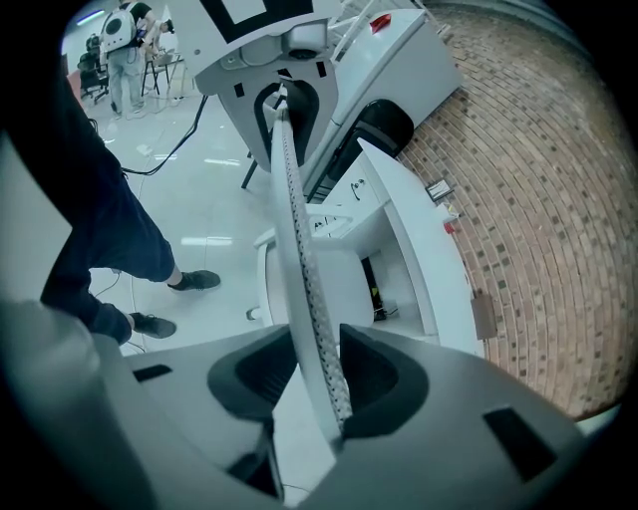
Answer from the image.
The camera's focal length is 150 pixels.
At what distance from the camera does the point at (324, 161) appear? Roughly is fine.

96 cm

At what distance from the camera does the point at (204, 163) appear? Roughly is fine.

93 cm

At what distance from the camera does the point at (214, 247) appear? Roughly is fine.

78 cm

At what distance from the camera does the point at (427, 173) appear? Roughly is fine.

81 cm

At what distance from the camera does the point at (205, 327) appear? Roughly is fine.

61 cm

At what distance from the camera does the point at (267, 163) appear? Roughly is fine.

14 cm

